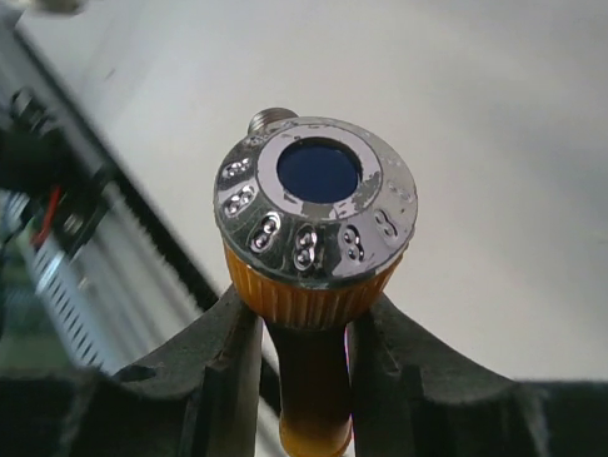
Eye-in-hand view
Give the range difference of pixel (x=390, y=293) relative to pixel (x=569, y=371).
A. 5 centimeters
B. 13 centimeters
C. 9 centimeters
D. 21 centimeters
A
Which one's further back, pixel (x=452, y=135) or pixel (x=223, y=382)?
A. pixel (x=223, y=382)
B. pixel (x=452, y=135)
B
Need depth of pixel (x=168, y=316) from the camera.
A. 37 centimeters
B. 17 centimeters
A
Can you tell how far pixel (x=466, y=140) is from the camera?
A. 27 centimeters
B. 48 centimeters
A
